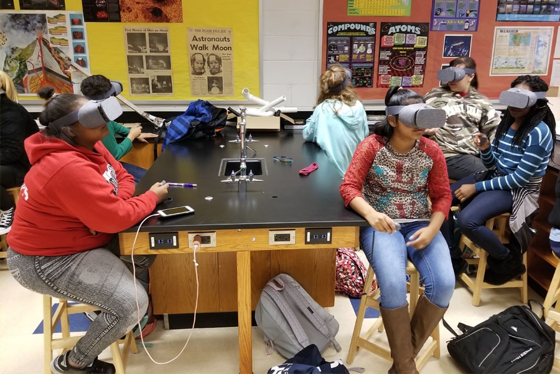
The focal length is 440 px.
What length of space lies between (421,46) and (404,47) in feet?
0.49

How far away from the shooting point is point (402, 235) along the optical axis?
1.89 m

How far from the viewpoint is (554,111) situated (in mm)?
3463

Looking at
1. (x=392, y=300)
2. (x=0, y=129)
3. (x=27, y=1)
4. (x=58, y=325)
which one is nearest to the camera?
(x=392, y=300)

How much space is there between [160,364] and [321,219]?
106cm

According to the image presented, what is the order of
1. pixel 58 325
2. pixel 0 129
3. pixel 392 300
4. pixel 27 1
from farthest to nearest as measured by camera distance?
pixel 27 1 → pixel 0 129 → pixel 58 325 → pixel 392 300

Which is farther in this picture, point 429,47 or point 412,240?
point 429,47

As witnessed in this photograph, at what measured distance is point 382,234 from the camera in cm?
183

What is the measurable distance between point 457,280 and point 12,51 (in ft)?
12.5

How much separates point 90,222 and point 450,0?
3384 millimetres

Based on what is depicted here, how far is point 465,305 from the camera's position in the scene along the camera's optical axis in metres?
2.52

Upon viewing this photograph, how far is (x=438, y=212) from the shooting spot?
189cm

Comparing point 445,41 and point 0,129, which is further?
point 445,41

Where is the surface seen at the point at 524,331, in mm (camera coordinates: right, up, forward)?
(1102, -650, 1973)

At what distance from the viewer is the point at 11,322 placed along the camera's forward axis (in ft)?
7.73

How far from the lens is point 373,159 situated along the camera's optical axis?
1891 mm

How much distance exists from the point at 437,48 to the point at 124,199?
3042mm

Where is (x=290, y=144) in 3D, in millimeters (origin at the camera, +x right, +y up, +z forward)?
(76, 299, 3068)

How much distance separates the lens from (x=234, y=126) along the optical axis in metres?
3.73

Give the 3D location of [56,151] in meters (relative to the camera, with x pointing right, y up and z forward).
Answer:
(-0.78, 0.12, 1.53)

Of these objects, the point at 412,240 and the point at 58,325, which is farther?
the point at 58,325

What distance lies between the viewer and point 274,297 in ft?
6.91

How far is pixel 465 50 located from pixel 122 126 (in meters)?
2.91
